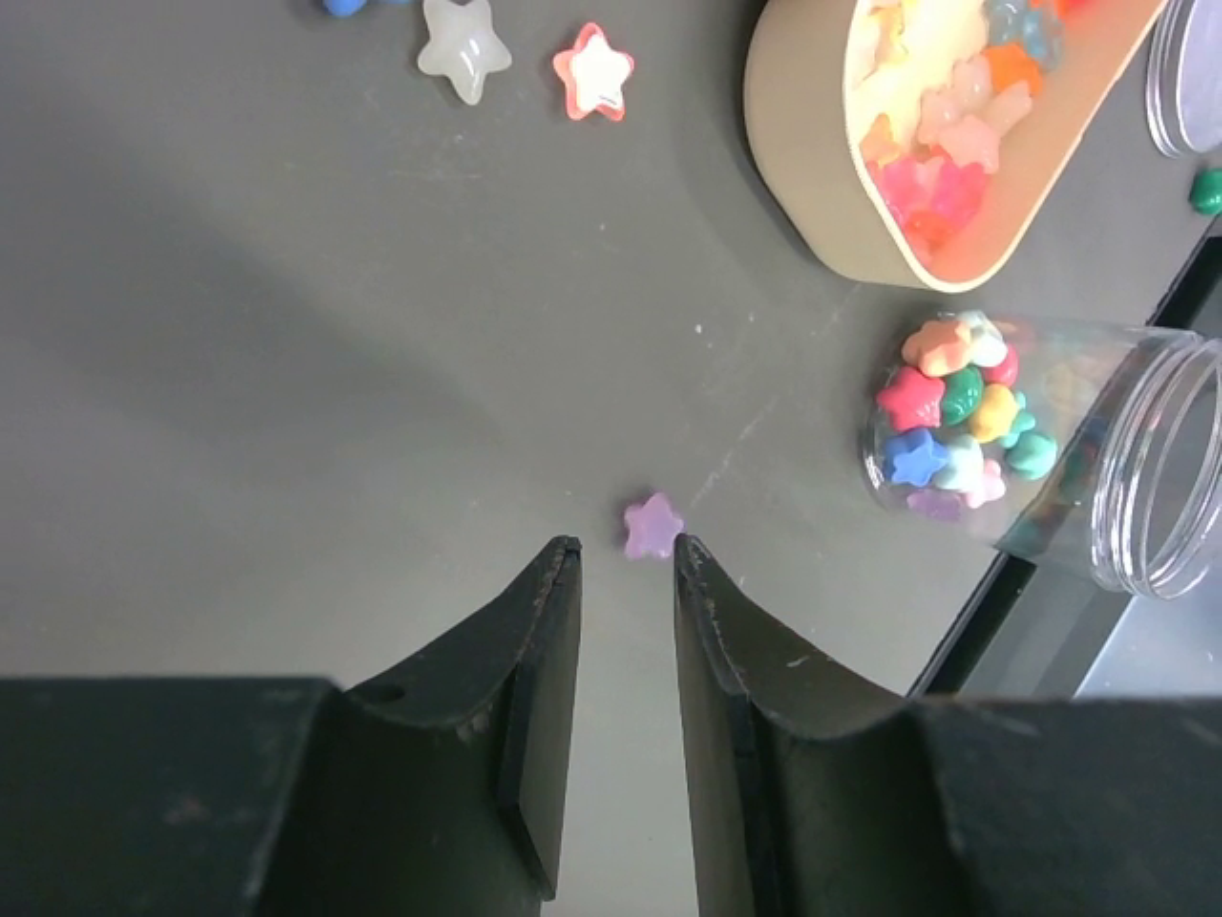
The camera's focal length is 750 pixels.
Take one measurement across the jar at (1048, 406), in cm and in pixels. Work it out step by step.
Actual size ≈ 8.4 cm
Endpoints: (1033, 560), (1057, 319)
Size in the image = √((1057 - 1033)² + (560 - 319)²) = 242 px
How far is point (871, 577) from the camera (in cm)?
31.2
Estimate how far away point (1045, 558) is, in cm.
24.7
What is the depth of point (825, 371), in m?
0.262
